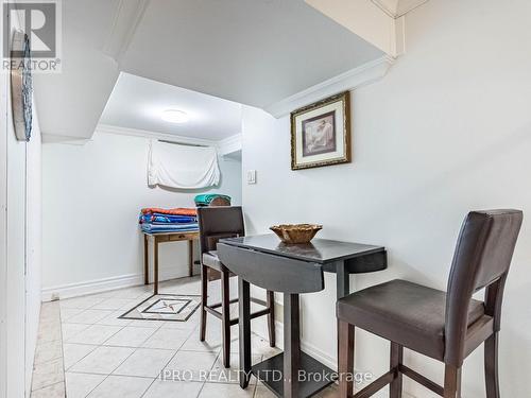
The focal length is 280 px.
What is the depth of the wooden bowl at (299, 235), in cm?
160.4
